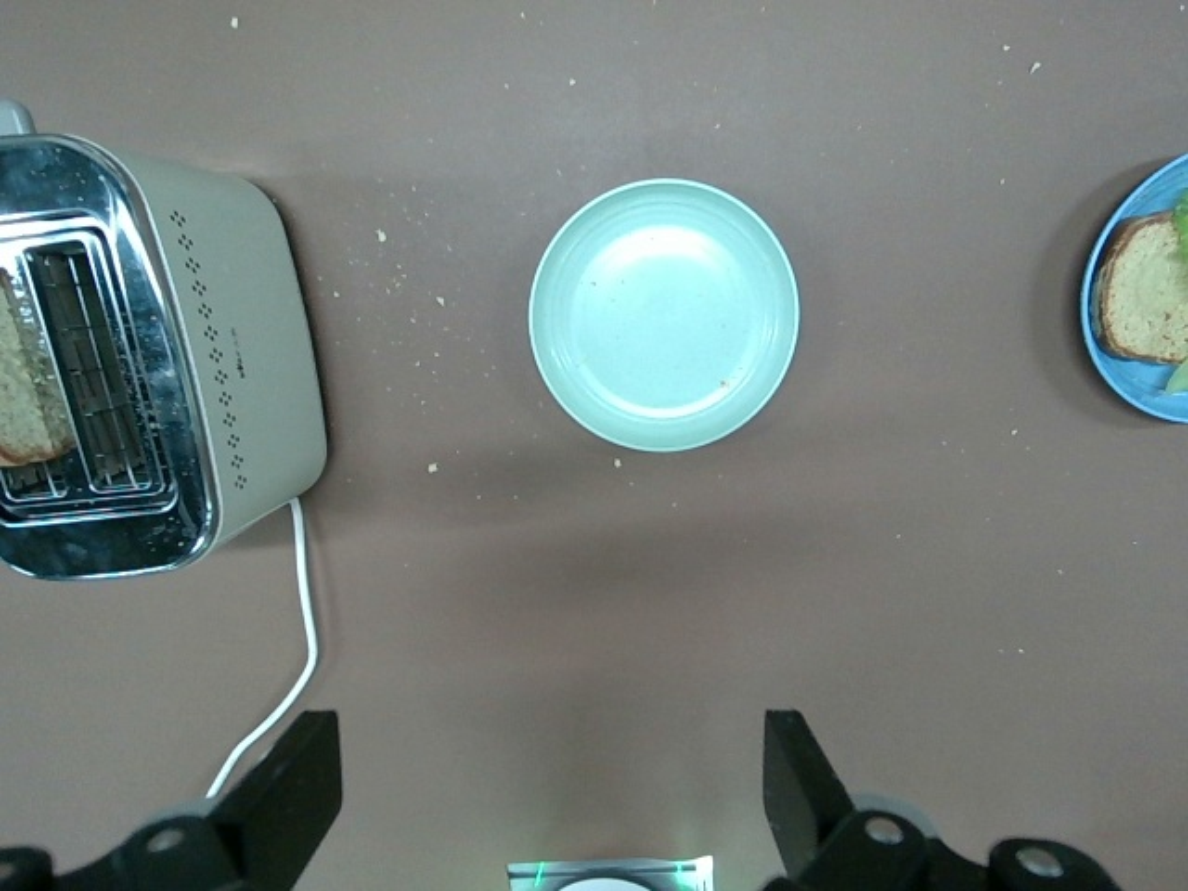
(1) Looking at this photo, what's the depth of the bread slice at column 1140, row 292? In centimeters, please. Digits only.
Solution: 49.9
(2) Any idea how wide the blue plate at column 665, row 307 is? In centimeters, please. Digits only.
Solution: 19.8
(3) Who's closer to the camera, the blue plate at column 665, row 307 or the toaster?
Solution: toaster
